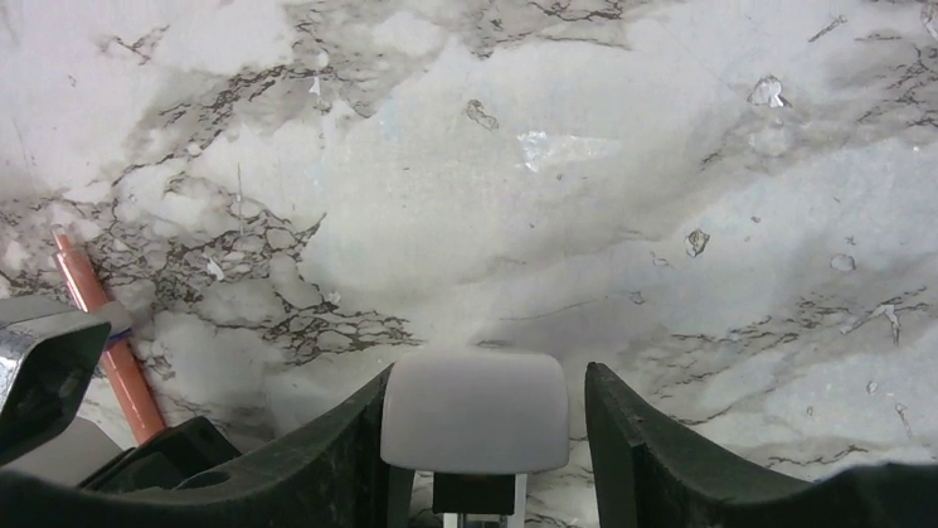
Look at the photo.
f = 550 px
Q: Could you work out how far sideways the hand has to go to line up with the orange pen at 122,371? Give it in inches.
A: 6.6 in left
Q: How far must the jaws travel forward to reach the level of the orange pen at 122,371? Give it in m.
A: 0.049 m
